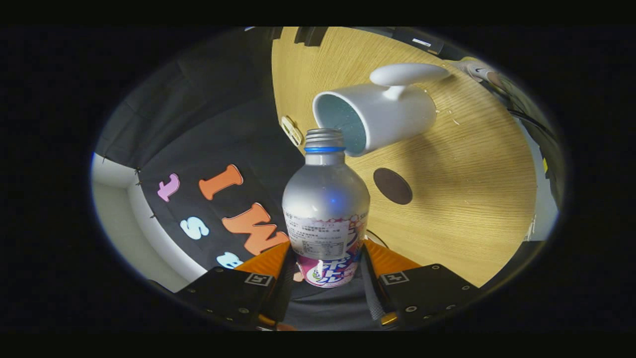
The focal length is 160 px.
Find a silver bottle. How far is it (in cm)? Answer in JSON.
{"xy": [325, 195], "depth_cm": 9.1}
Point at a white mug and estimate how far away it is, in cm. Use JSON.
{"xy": [380, 115], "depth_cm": 8.7}
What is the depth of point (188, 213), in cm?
60.2
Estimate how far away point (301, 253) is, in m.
0.11
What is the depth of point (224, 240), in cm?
67.5
